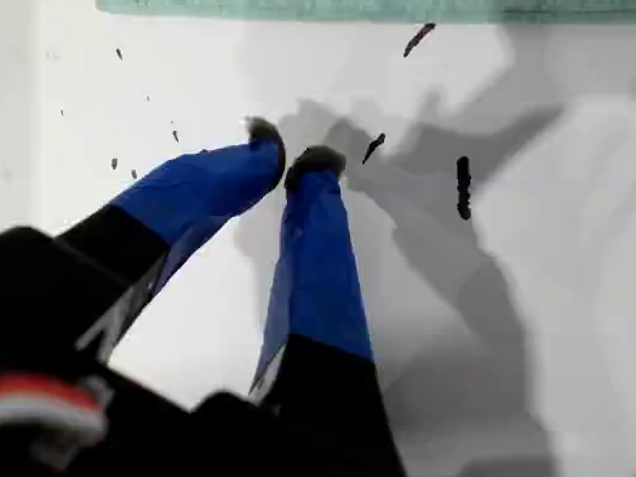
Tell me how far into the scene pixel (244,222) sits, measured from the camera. approximately 0.189 m
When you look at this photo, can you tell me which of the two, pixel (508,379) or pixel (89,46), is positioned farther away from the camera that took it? pixel (89,46)
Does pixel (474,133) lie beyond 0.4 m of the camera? no
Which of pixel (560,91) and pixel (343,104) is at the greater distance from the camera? pixel (343,104)
